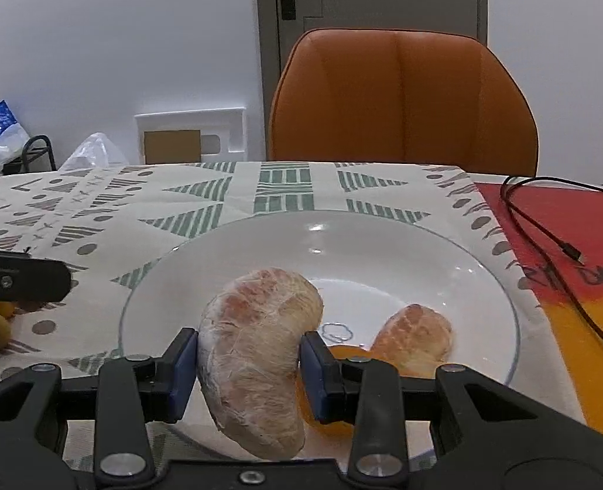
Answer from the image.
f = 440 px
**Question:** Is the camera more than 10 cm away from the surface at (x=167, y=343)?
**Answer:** yes

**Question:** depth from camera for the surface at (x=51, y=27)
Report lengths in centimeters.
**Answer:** 148.8 cm

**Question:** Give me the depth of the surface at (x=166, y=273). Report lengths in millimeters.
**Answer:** 255 mm

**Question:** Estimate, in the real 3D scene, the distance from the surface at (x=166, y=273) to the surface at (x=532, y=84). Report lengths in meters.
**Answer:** 1.346 m

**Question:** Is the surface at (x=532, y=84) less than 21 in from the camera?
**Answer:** no

